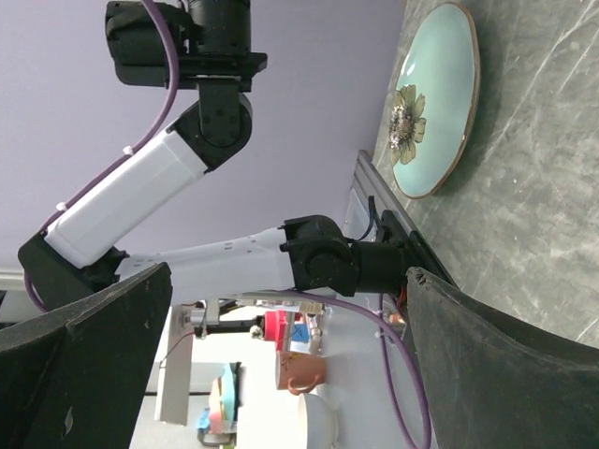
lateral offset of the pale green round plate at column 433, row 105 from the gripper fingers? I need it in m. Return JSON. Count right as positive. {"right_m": 0.150}
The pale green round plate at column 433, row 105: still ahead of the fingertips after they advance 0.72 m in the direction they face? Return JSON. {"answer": false}
